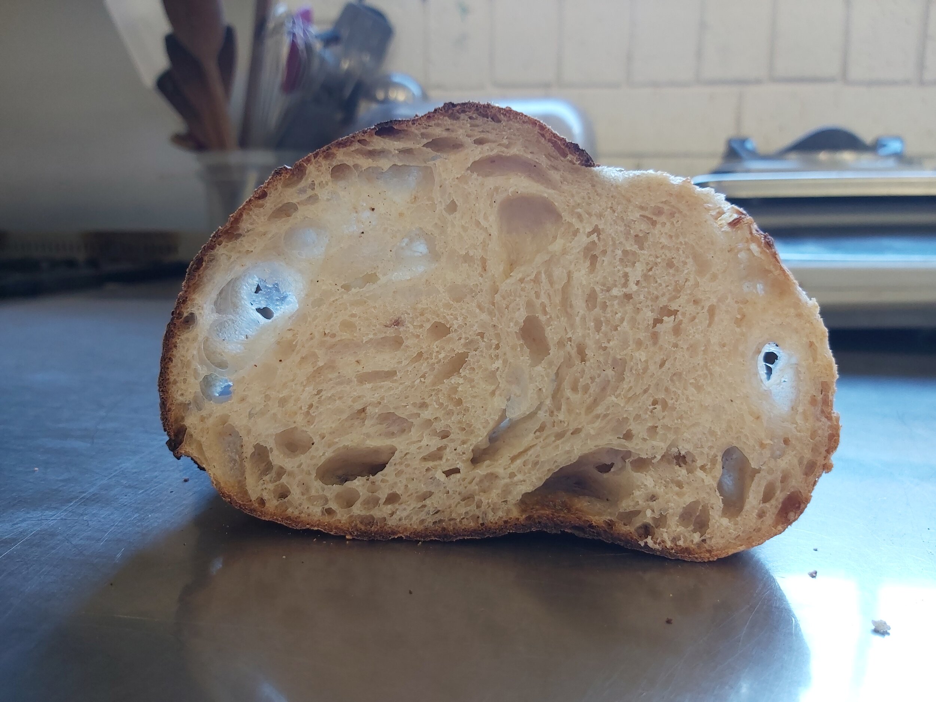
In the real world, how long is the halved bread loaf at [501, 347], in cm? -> 13.8 cm.
